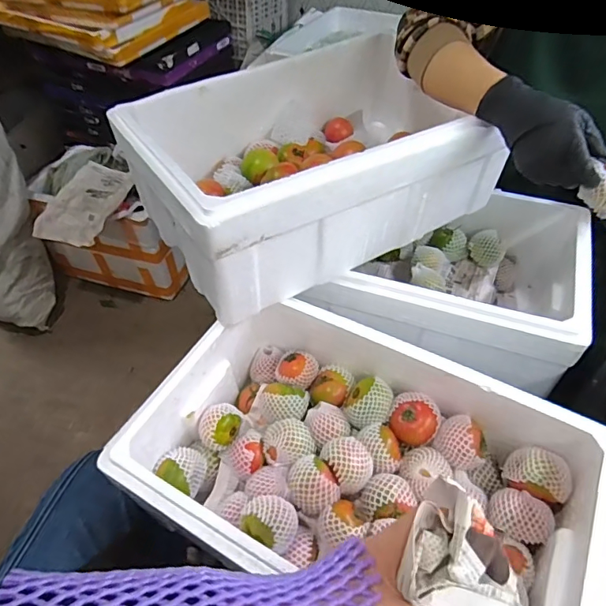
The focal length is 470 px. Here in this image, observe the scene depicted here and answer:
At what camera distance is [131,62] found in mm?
1473

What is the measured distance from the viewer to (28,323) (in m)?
1.585

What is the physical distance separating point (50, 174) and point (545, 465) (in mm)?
1687

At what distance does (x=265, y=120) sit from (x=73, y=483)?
58.9 cm

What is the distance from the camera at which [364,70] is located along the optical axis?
799mm

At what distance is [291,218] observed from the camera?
529 millimetres

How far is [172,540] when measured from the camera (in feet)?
2.005

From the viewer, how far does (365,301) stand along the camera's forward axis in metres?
0.687

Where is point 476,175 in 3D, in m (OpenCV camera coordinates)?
(0.257, -0.189, 0.694)

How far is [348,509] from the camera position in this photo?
53.5cm

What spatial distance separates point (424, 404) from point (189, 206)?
1.226 ft

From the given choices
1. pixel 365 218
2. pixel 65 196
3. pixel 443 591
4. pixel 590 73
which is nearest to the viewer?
pixel 443 591

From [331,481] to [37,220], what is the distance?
1349 millimetres

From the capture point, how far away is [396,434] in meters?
0.594

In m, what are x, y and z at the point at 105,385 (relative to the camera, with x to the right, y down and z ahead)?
(-0.621, 0.259, 1.467)

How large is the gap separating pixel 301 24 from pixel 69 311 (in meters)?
1.356

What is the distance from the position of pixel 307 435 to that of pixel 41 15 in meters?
1.626

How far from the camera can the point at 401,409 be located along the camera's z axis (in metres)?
0.601

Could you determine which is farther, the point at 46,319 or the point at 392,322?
the point at 46,319

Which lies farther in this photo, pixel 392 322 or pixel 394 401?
pixel 392 322

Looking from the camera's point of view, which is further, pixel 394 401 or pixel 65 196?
pixel 65 196

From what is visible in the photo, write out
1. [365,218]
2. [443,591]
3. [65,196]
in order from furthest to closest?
1. [65,196]
2. [365,218]
3. [443,591]

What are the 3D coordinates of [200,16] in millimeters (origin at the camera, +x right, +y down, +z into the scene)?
(-375, -1045, 1702)
